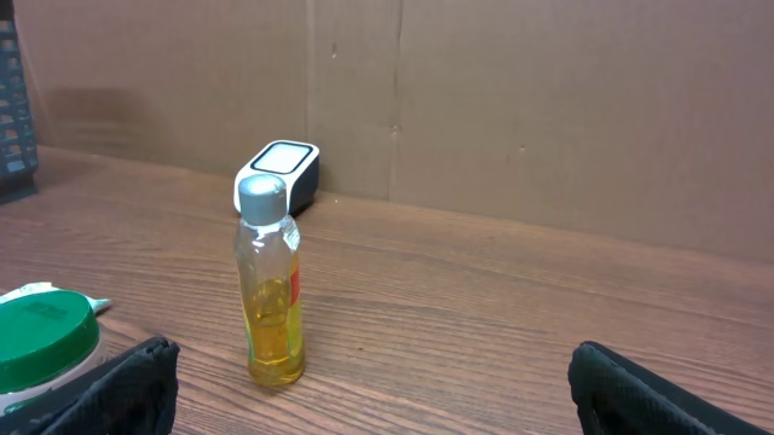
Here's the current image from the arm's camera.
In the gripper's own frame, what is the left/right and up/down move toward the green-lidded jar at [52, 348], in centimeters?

19.4 centimeters left and 9.4 centimeters down

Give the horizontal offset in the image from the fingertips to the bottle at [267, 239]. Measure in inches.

3.1 inches left

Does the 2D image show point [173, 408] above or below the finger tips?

Below

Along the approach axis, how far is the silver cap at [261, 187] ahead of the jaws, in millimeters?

166 millimeters

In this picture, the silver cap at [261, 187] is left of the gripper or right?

Left

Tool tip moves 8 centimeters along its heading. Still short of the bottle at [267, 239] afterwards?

Yes

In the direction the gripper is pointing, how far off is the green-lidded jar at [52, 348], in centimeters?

10.1 centimeters

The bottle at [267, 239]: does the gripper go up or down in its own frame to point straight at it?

Down

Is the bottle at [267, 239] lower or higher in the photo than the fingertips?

Higher

